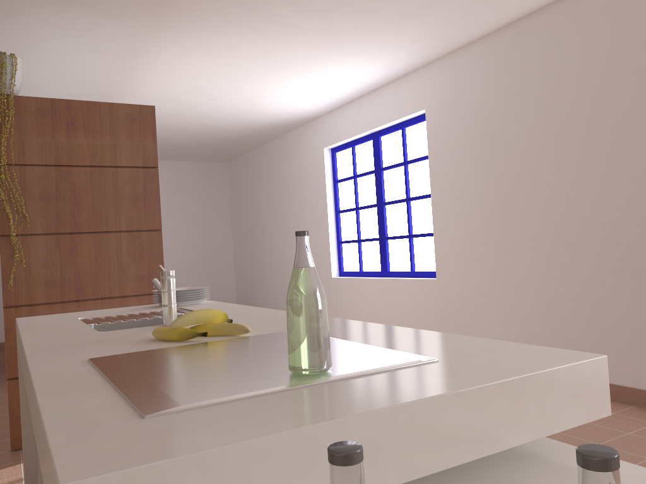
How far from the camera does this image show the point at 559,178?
3.61 meters

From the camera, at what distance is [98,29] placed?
3.55 metres

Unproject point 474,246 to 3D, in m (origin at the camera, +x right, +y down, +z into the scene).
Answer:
(1.16, 0.03, 4.28)

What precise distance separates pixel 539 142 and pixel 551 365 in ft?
10.4

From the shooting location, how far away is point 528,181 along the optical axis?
381 centimetres

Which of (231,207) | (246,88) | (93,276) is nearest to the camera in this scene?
(93,276)

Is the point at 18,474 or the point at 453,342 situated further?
the point at 18,474

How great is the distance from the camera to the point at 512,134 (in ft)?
12.8

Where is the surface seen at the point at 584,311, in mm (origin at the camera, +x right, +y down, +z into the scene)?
(1632, 431, 3492)

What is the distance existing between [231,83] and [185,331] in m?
3.83

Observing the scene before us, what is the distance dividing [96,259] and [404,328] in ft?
8.30

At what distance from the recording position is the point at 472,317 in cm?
433

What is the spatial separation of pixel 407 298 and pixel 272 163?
10.3 ft

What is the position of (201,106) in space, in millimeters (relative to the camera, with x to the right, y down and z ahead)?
(-1188, -1330, 5475)

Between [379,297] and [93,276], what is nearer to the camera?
[93,276]

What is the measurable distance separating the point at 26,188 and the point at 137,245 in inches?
27.2

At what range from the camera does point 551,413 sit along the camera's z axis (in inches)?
33.4

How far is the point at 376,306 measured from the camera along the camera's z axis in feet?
17.9

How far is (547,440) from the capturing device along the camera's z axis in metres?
0.97

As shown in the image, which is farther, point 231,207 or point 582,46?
point 231,207

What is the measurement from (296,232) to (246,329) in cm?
55

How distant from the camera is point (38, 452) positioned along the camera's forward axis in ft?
2.86

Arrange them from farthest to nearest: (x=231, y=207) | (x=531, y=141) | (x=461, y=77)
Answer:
(x=231, y=207) → (x=461, y=77) → (x=531, y=141)
